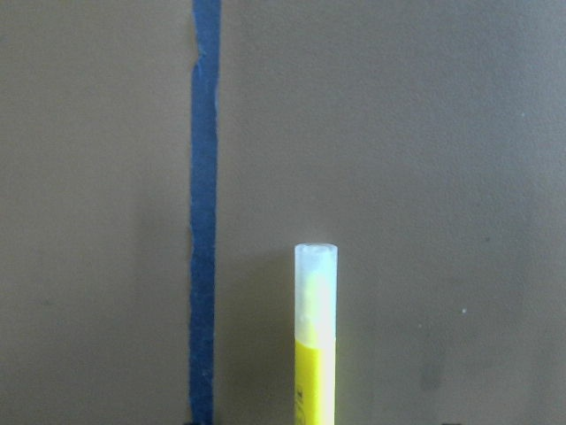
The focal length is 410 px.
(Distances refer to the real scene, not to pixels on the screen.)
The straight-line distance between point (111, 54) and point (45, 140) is 41 millimeters.
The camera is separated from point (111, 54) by 149 millimeters.
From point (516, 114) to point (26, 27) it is 182 millimeters.
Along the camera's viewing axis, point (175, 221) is 159 millimeters out.
